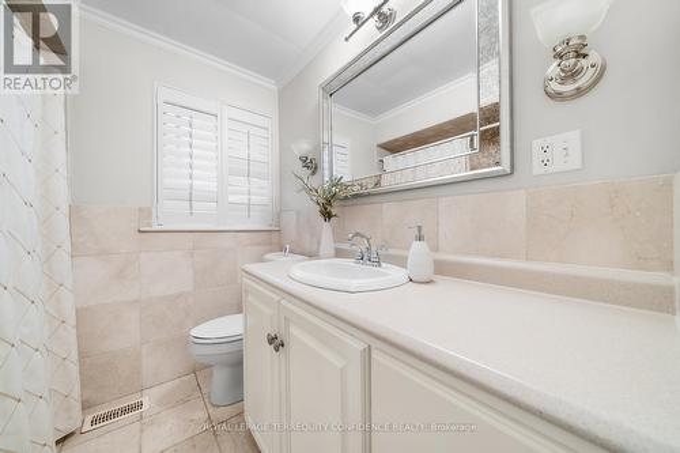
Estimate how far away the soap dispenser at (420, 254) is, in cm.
82.3
